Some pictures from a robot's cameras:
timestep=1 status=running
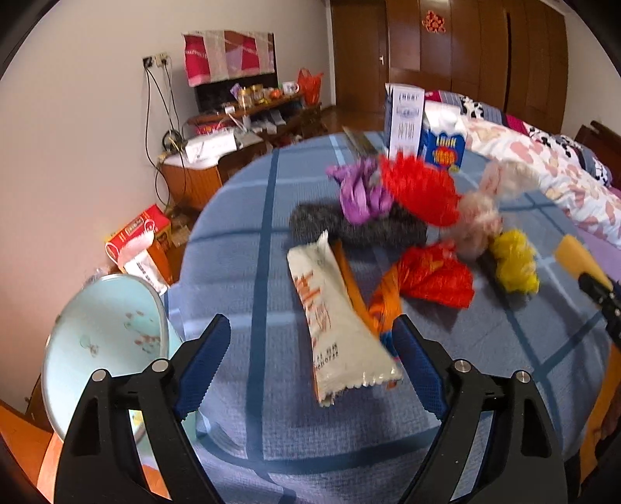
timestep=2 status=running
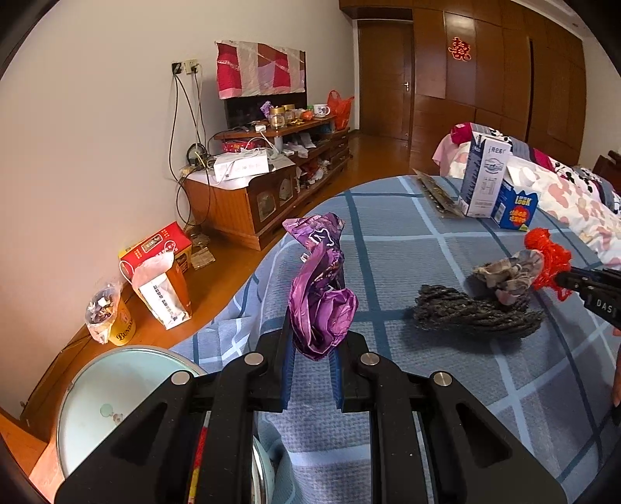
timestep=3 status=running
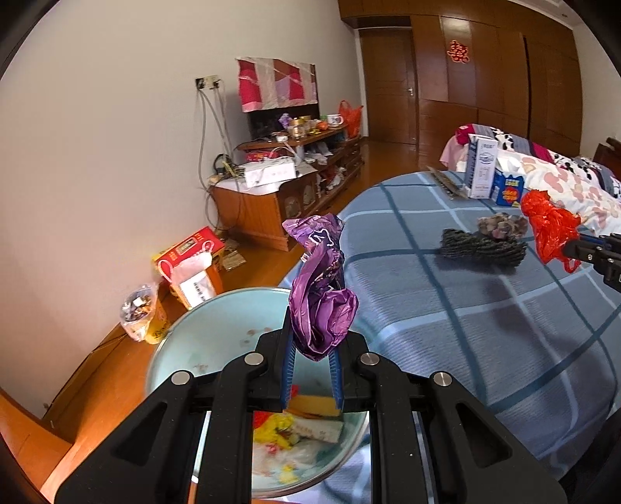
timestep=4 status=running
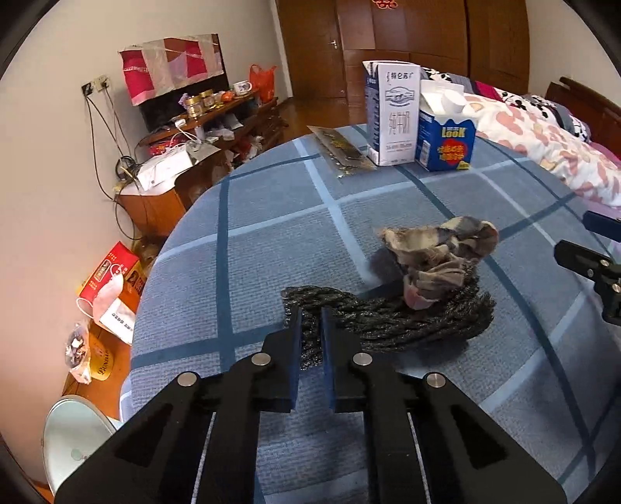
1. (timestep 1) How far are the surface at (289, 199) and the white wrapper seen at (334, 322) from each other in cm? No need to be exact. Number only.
20
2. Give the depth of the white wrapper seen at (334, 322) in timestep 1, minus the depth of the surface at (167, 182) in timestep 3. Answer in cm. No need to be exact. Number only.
-96
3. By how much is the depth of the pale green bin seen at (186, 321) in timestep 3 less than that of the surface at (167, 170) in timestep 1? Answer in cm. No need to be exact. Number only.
90
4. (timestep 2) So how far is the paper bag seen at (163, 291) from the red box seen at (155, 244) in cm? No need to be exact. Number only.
28
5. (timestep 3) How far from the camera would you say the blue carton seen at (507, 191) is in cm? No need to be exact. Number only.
36
